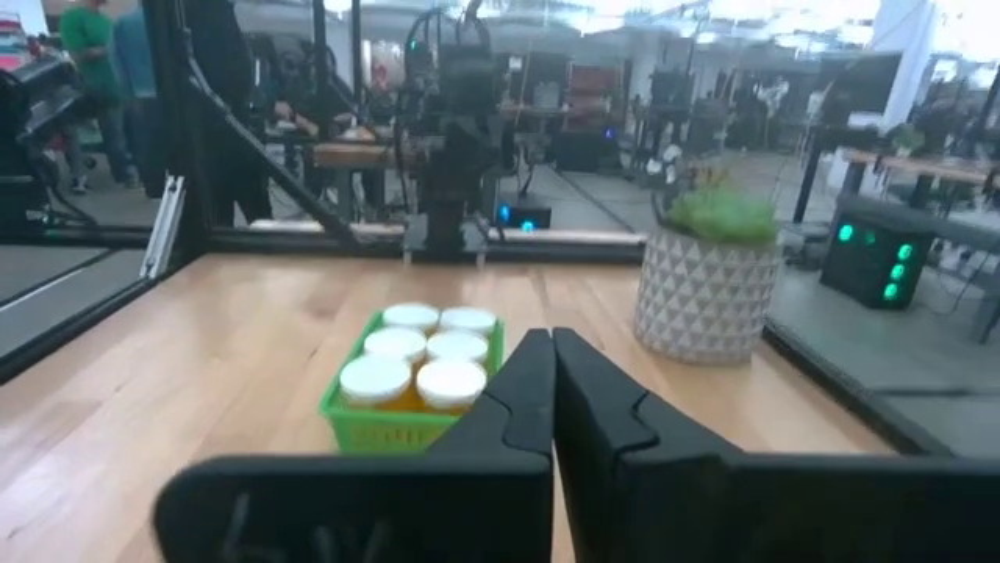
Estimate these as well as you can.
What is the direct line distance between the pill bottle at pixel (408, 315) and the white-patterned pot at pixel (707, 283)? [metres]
0.280m
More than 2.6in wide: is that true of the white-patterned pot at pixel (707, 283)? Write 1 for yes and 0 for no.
1
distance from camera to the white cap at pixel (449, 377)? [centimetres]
33.4cm
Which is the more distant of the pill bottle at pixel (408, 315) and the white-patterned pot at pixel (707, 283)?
the white-patterned pot
